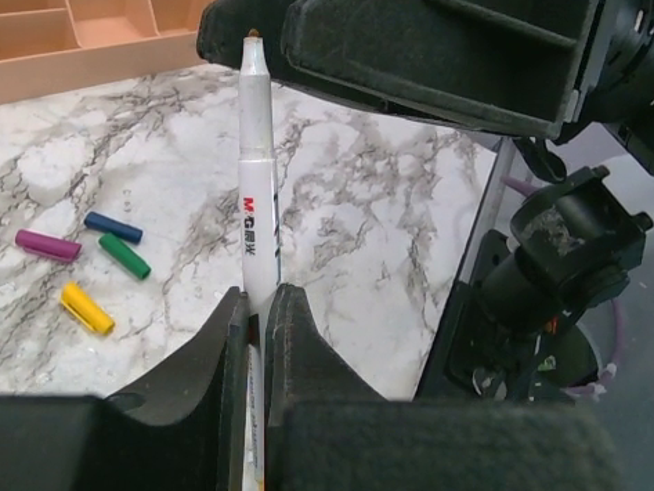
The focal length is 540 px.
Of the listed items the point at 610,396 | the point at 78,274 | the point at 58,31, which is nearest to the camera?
the point at 78,274

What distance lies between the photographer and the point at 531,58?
5.77 inches

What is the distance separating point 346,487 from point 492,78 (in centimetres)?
13.4

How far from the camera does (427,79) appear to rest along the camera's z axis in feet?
0.42

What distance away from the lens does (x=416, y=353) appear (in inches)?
17.25

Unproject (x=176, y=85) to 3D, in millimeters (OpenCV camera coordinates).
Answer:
(-151, -160, 528)

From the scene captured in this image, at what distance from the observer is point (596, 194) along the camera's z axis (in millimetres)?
395

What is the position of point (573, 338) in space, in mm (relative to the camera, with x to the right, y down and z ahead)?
(230, 87, 526)

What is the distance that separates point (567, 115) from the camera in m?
0.15

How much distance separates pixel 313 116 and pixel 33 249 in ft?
1.07

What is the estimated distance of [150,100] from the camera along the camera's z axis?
500 mm

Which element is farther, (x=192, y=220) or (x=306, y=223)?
(x=306, y=223)

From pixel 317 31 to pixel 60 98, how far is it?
1.400 ft

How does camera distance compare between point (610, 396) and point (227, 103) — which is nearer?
point (610, 396)

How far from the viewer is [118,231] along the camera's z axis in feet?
1.27

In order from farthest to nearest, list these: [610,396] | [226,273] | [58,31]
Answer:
1. [610,396]
2. [58,31]
3. [226,273]

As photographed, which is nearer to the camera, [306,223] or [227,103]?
[306,223]

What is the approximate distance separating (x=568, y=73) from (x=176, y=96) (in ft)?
1.45

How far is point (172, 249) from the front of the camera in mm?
405

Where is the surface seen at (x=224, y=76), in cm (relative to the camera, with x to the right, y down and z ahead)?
(-10.9, -18.0, 56.8)

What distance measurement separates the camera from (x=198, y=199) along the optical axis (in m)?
0.45

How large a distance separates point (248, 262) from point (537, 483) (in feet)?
0.36

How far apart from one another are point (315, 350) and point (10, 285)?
31.3 cm
